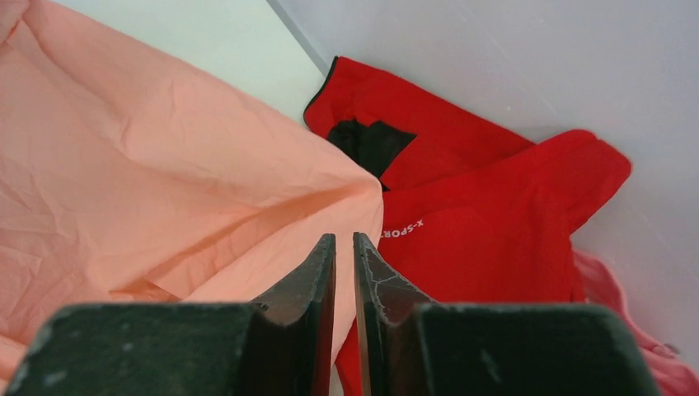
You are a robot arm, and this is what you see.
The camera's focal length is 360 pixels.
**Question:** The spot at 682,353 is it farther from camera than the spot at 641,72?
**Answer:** yes

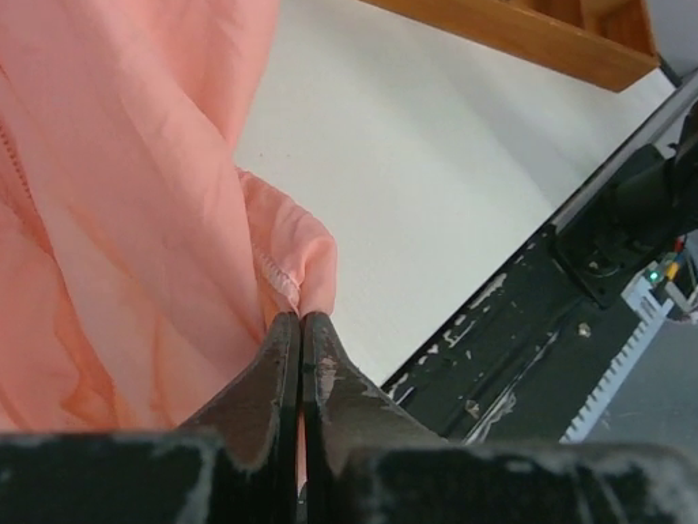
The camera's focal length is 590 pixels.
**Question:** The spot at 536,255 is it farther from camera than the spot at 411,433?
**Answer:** yes

